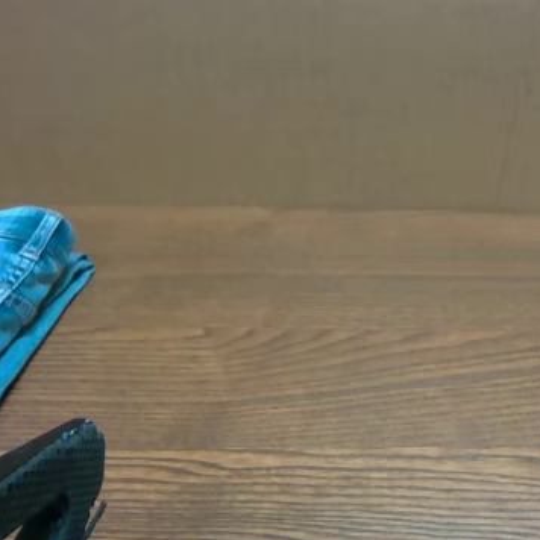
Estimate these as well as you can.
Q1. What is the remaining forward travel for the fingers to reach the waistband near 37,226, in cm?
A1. 29.1

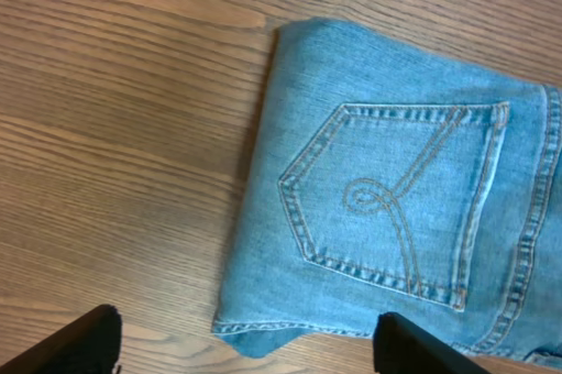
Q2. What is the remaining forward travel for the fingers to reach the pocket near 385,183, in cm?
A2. 14.9

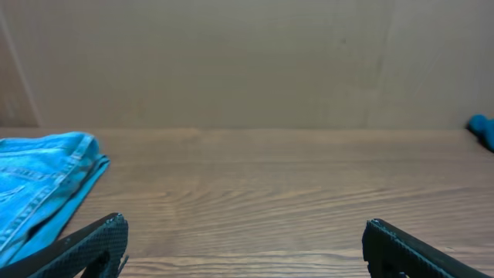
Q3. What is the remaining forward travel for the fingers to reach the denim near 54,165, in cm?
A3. 23.3

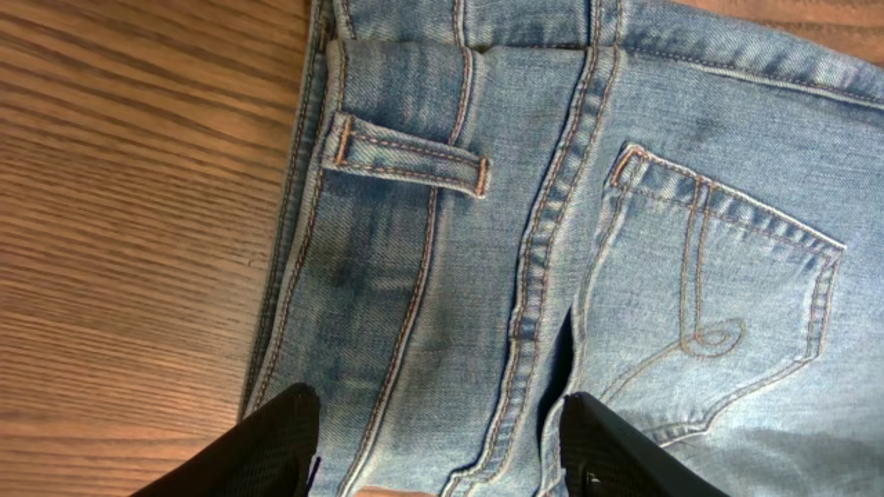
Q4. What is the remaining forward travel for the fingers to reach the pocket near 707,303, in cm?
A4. 8.5

